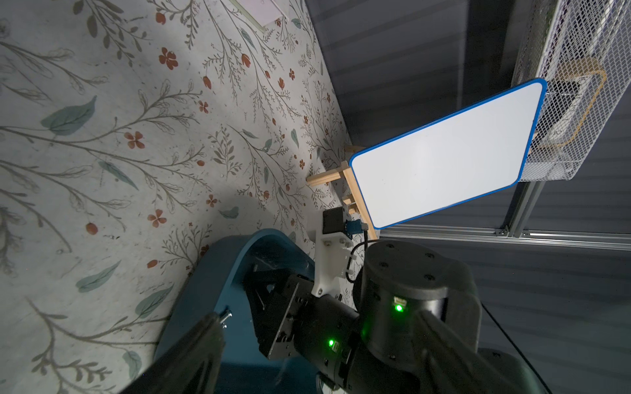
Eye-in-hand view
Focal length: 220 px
Q1. In the approach direction, what's the distance between the fingertips and the easel near (353, 200)? Measure in centimetres.
A1. 33.4cm

Q2. Must the end effector translate rightward to align with the easel near (353, 200)? Answer yes or no.
A2. yes

